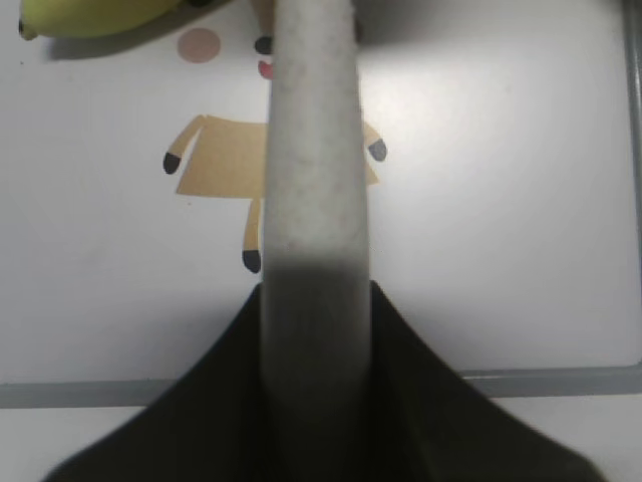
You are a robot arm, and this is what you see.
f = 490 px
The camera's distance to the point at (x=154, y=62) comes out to 154 mm.
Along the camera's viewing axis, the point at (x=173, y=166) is 154 mm out.
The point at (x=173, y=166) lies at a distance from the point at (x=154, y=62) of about 33 mm.
